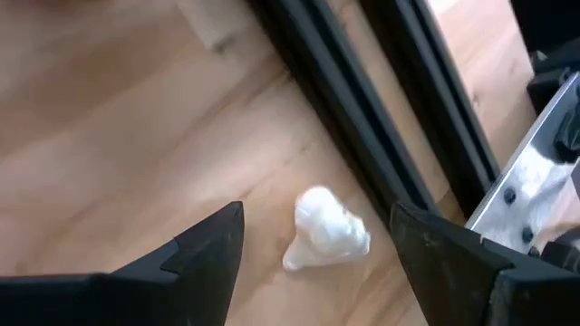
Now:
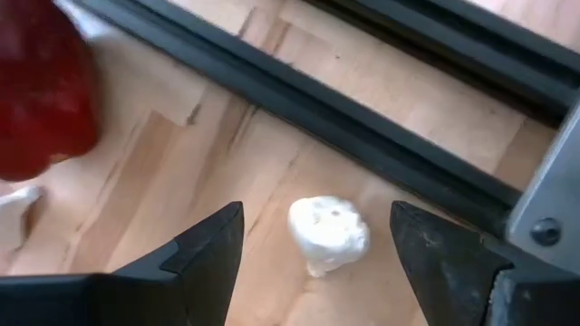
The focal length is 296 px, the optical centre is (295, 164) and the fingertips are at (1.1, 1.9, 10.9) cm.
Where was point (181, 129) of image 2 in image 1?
[205, 51]
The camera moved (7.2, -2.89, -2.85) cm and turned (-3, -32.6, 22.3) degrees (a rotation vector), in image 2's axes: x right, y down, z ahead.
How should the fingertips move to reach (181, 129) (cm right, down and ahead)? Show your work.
In image 1: (205, 51)
Lens distortion: small
Without the rotation = (205, 51) rotated by (3, 32.6, -22.3) degrees = (335, 48)
Shift in x = 335 − 181 = 154 px
Pixels from centre = 335 − 295 = 40 px
Depth = (focal length × move right − pixels from centre × move ahead) / shift = (296 × 7.2 − 40 × (-2.85)) / 154 = (2131.2 − (-114)) / 154 = 2245.2 / 154 = 14.6 cm
Right of the camera = (x − centre x) × depth / focal length = (181 − 295) × 14.6 / 296 = -5.6 cm
Down from the camera = (y − centre y) × depth / focal length = (129 − 164) × 14.6 / 296 = -1.7 cm
From the fingertips = (right, down, depth) − fingertips = (-5.6, -1.7, 14.6) − (1.1, 1.9, 10.9) = (-6.7, -3.6, 3.7) cm
Between the fingers? no
